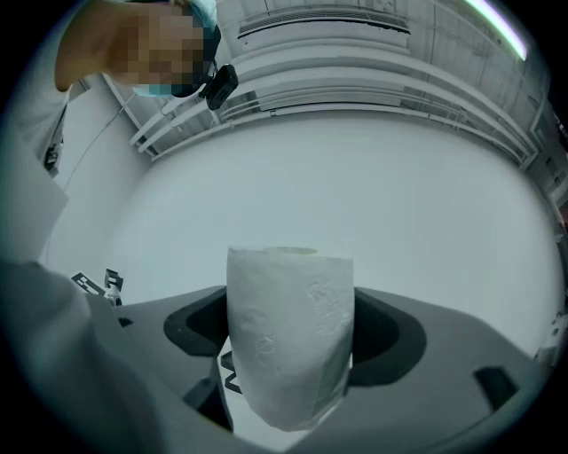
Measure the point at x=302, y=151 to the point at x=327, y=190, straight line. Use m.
0.325 meters
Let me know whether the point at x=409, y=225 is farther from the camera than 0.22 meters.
yes
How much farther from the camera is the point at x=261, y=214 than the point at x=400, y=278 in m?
0.215 meters
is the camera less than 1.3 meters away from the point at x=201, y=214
yes
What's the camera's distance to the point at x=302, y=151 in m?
0.673 meters
